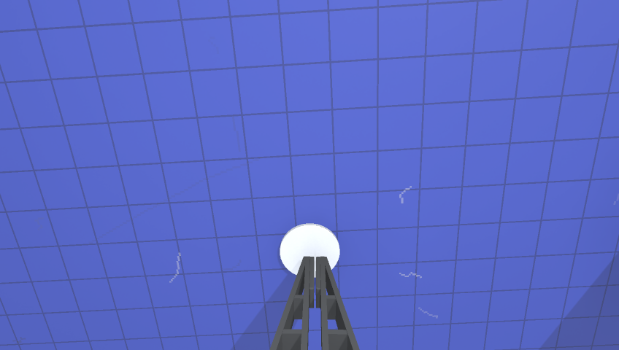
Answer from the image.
I want to know how far the coin at (308, 246) is from the camera. In cm, please. Reply in plain English.
Estimated at 13.9 centimetres.
Measure the surface at (514, 227) to the coin at (308, 246), straight line. In cm, please. Reply in plain English.
It comes to 8.1 centimetres.
how far is it the surface at (293, 111) to the surface at (360, 316)
In cm, please. Reply in plain English.
I'd say 9.2 centimetres.
Which one is less deep in the scene, the surface at (444, 348) or the surface at (373, 170)? Reply in plain English.
Pretty sure it's the surface at (373, 170).
For this image, determine the depth of the surface at (614, 197). In cm, please. Reply in plain English.
Roughly 13.5 centimetres.
The surface at (199, 319) and the surface at (444, 348): distance, in cm? Reply in plain English.
10.9 centimetres
